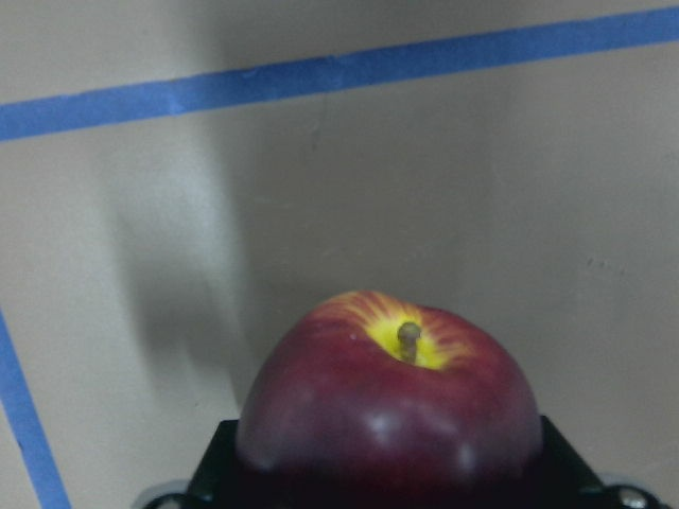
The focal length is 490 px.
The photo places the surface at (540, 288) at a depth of 17 cm.
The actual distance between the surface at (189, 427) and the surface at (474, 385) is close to 10 cm.
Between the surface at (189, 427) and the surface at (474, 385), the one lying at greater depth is the surface at (189, 427).
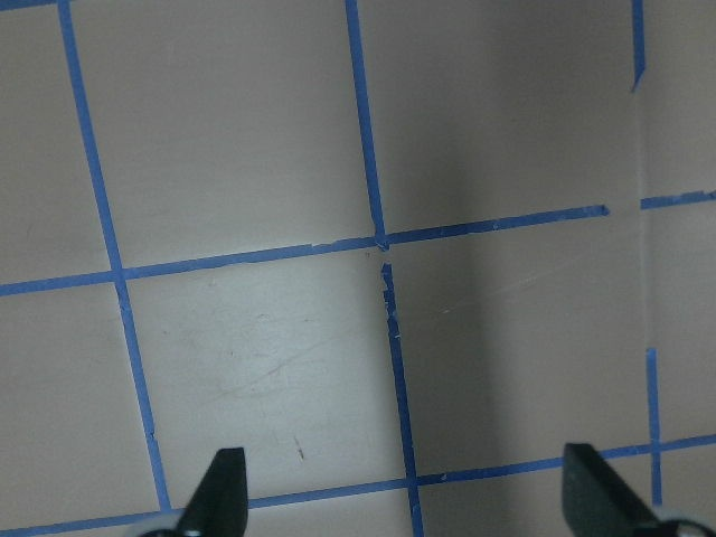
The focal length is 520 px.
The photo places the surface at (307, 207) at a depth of 46 cm.
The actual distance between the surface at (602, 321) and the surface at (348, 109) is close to 30 cm.
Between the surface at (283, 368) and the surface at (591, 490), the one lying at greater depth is the surface at (283, 368).
